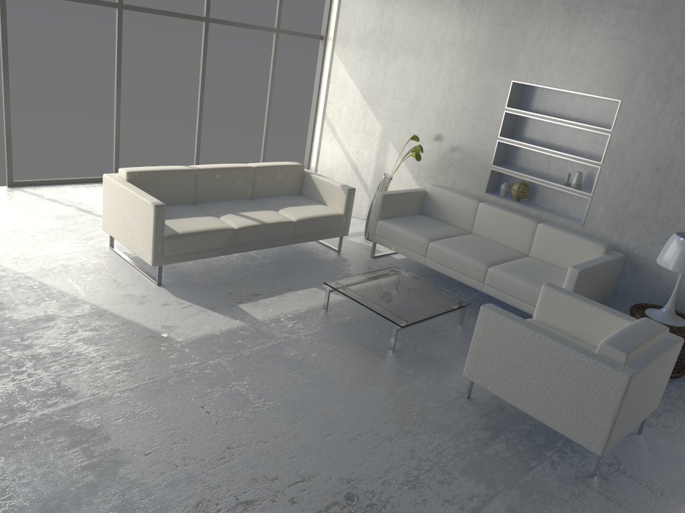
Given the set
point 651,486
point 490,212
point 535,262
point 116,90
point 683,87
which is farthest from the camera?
point 116,90

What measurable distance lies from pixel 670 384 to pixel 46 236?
4635mm

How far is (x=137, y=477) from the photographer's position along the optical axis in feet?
7.93

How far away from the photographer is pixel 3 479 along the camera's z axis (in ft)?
7.54

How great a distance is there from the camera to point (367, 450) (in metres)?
2.80

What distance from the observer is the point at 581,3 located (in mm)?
4496

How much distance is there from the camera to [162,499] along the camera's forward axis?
2.33 m

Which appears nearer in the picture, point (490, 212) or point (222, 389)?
point (222, 389)

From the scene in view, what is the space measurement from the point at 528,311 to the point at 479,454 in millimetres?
1607

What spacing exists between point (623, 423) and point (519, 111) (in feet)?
9.69

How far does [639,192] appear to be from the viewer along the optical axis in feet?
14.4

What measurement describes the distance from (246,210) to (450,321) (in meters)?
1.84

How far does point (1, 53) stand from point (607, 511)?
568 cm

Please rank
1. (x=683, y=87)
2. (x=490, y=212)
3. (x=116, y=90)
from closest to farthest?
(x=683, y=87) < (x=490, y=212) < (x=116, y=90)

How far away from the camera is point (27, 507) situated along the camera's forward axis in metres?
2.20

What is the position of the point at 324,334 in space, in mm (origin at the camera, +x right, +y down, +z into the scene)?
(-114, 504, 3807)

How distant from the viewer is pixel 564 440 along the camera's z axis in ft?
10.2

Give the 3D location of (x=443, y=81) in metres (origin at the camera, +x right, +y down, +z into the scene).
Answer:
(0.93, -1.62, 5.47)

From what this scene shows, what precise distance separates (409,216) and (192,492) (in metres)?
3.51

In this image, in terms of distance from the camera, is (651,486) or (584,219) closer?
(651,486)

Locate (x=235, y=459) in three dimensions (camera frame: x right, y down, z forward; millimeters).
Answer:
(-469, 892, 2605)

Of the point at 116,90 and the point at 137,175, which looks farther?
the point at 116,90

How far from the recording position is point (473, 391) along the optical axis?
3.44m
